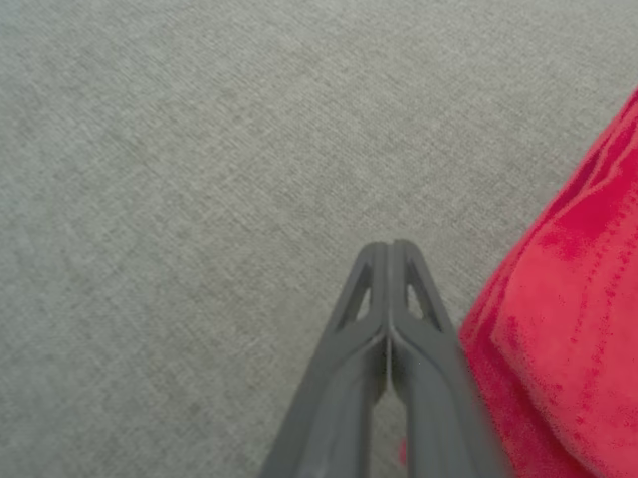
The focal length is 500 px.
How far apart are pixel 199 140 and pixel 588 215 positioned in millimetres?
122

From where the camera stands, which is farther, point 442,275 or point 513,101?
point 513,101

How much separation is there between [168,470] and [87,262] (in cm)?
6.4

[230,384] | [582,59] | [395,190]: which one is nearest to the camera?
[230,384]

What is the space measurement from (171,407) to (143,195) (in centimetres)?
6.7

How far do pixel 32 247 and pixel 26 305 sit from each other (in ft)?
0.061

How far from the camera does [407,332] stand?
0.265ft

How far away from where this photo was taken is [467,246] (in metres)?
0.136

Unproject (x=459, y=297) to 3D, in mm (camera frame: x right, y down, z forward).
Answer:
(37, 16, 128)

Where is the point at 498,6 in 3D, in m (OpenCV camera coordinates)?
(0.077, -0.101, 0.204)

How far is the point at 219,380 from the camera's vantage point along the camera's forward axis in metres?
0.127

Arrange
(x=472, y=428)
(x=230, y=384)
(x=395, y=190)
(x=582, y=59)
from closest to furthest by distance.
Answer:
1. (x=472, y=428)
2. (x=230, y=384)
3. (x=395, y=190)
4. (x=582, y=59)

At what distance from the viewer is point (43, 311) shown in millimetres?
146

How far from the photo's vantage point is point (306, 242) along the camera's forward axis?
0.144m

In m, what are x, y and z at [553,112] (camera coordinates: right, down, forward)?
(0.081, -0.045, 0.163)

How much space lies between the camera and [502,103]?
0.167m

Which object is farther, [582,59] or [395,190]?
[582,59]

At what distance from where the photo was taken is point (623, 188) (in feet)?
0.333

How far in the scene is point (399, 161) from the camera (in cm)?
15.6

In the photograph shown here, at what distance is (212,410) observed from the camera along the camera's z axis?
4.86 inches

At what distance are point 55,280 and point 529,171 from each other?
0.465 ft

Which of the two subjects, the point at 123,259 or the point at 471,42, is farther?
the point at 471,42

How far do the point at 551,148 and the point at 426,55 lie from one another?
0.062 m
